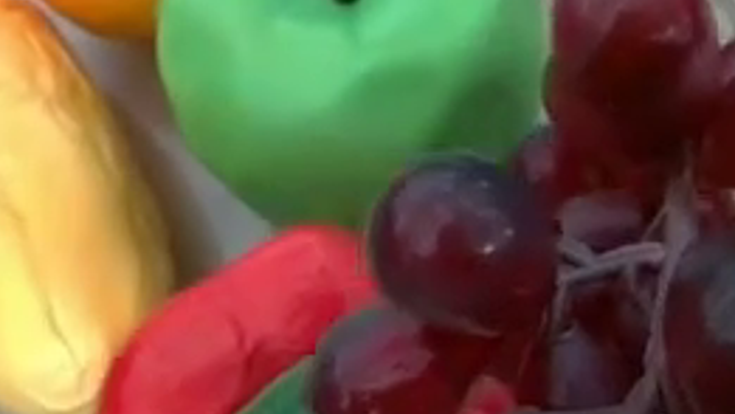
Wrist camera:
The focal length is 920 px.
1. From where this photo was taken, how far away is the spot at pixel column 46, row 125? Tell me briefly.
About 19.9 centimeters from the camera.
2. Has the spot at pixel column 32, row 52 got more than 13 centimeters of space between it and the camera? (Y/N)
Y
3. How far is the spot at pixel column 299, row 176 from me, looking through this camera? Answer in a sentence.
The spot at pixel column 299, row 176 sits about 17.6 centimeters away.
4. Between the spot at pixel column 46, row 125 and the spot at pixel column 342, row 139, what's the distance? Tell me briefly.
Around 6.6 centimeters.
